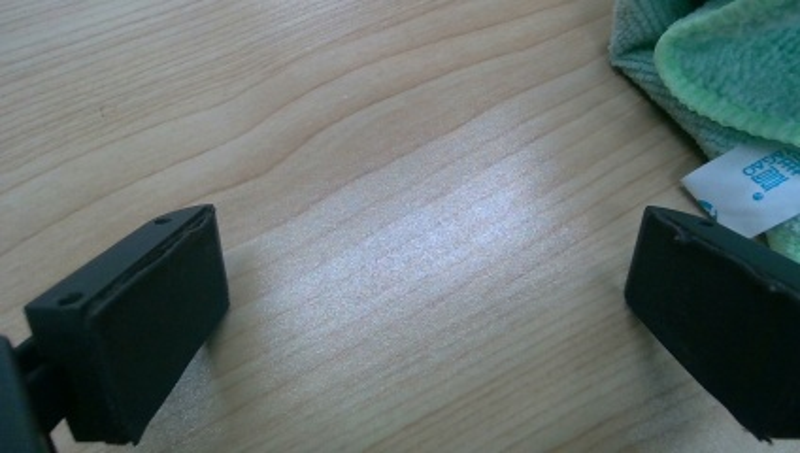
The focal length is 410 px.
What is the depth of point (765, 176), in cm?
10.0
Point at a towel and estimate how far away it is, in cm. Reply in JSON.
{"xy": [706, 51], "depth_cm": 10.2}
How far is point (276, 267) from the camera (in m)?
0.10
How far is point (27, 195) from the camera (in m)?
0.11
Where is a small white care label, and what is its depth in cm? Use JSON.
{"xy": [742, 185], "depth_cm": 10.2}
